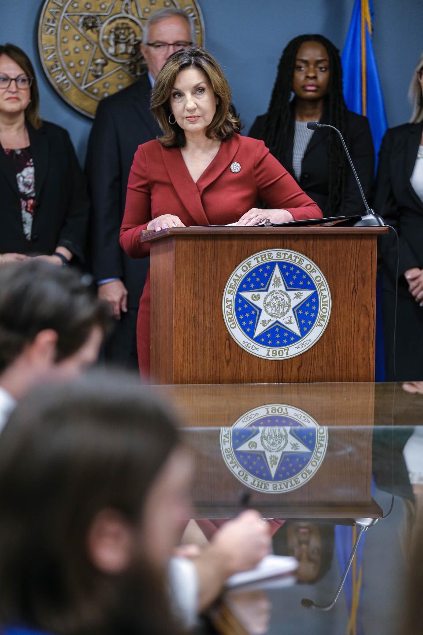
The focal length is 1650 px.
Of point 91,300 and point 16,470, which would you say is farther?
point 91,300

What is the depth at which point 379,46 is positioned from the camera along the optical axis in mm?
9812

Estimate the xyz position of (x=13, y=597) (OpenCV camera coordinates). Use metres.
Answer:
(-0.15, 0.21, 1.26)

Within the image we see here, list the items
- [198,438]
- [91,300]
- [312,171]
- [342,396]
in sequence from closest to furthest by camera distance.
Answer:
1. [91,300]
2. [198,438]
3. [342,396]
4. [312,171]

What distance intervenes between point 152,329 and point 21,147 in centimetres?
293

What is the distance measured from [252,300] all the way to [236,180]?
3.89 feet

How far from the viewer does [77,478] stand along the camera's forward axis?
3.92 ft

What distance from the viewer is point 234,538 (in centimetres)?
197

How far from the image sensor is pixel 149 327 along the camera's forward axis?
5.78 meters

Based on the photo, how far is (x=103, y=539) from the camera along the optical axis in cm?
123

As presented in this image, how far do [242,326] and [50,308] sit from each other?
2.43 meters

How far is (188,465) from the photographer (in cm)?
137

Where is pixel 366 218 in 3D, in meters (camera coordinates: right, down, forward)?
(0.46, -0.29, 4.89)

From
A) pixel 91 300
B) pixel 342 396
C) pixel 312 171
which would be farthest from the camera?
pixel 312 171

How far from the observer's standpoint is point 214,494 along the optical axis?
9.14 feet

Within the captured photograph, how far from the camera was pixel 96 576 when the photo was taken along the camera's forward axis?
1229 mm

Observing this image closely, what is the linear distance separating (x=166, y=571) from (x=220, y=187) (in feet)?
14.3

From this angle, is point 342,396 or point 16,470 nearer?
point 16,470

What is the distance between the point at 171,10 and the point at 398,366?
6.95 feet

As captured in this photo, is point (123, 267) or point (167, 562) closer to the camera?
point (167, 562)

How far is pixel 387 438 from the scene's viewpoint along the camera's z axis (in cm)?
356

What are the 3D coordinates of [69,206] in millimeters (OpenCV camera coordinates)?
(-727, -571, 8477)

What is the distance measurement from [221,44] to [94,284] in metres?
1.85
